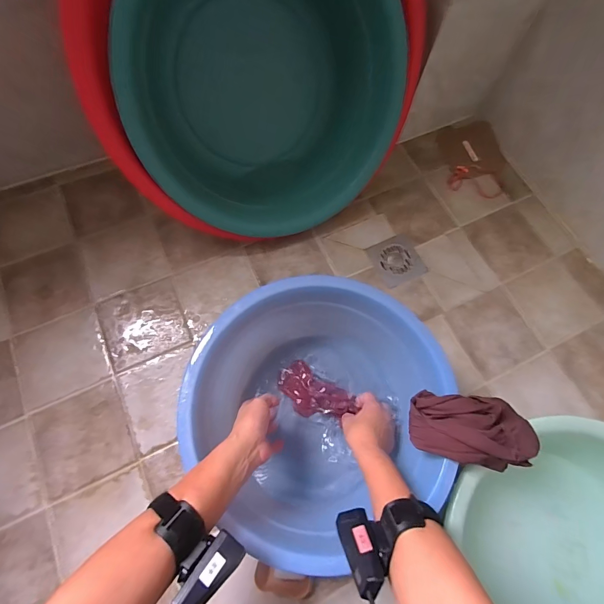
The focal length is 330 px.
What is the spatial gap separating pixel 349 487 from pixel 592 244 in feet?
2.27

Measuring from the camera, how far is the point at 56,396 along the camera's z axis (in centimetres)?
57.5

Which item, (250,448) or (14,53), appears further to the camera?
(14,53)

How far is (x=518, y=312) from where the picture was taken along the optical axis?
66.9 cm

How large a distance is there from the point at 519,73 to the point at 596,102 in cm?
16.3

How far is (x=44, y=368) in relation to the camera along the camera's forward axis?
0.58 metres

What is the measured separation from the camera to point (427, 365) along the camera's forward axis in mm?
476

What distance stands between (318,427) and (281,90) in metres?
0.66

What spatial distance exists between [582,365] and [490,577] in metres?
0.41

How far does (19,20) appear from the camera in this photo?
0.53 meters

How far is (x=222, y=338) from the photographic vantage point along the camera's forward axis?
46.8 cm

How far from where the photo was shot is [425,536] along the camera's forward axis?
314mm

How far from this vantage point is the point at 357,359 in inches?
23.41

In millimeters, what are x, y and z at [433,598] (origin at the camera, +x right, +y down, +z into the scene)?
(108, 243, 275)

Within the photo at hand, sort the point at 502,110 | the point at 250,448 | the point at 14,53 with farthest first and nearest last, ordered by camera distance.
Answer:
the point at 502,110 > the point at 14,53 > the point at 250,448

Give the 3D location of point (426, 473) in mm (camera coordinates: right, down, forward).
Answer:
(163, 224, 437)

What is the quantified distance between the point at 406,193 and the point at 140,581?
30.25 inches

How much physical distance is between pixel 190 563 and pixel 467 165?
883 mm

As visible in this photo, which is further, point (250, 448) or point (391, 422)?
point (391, 422)

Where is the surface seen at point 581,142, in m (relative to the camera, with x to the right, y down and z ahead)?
(0.536, -0.306, 0.640)

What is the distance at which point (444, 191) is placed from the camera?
751 mm

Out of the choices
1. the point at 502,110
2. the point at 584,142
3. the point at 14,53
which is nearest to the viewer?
the point at 14,53

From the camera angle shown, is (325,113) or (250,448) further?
(325,113)
